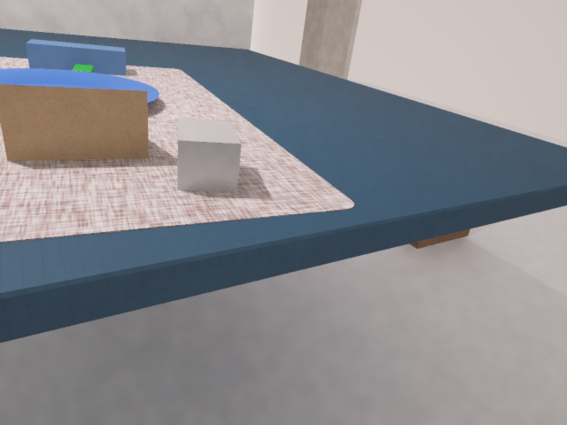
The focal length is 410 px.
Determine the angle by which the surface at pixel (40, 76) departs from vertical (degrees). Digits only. 78
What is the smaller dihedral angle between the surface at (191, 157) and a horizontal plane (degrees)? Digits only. 90
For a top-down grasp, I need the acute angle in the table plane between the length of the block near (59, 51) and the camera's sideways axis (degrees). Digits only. 21
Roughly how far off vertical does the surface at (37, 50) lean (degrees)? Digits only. 0
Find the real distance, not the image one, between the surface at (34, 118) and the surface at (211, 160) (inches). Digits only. 5.6
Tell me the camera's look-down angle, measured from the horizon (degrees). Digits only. 26
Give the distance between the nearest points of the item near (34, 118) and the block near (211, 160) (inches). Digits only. 1.0
